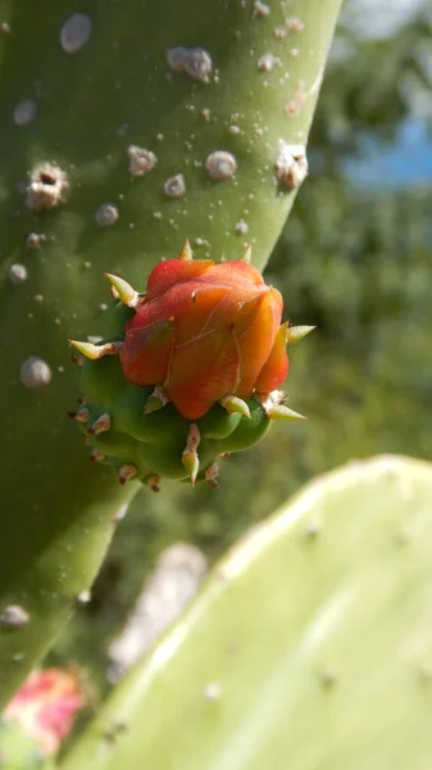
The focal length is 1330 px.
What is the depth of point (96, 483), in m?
0.270
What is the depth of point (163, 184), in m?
0.258
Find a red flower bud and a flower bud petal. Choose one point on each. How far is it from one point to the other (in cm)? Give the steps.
Red flower bud: at (207, 334), depth ≈ 19.8 cm
Flower bud petal: at (257, 338), depth ≈ 19.8 cm
Gap across the image ≈ 0.7 cm
Depth gap = 19.8 - 19.8 = 0.0 cm
Straight-line distance = √(gap across the image² + depth gap²) = √(0.7² + 0.0²) = 0.7 cm
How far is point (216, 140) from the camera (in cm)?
25.8
